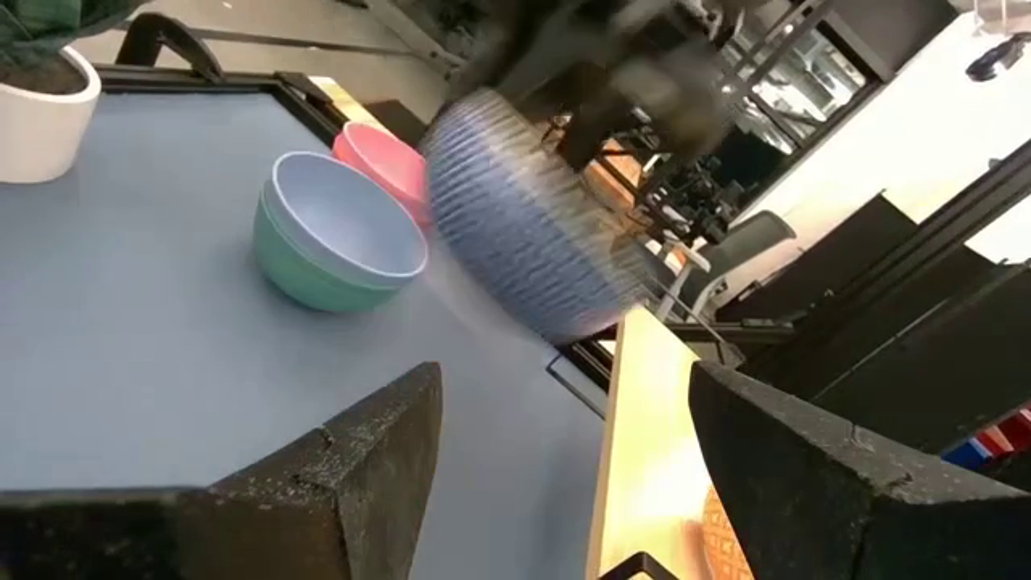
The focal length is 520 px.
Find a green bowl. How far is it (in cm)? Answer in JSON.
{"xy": [331, 295], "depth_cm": 43.8}
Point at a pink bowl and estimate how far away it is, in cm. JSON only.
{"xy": [371, 150], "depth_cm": 58.6}
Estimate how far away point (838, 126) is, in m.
3.384
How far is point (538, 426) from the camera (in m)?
0.580
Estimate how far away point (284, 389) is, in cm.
38.8
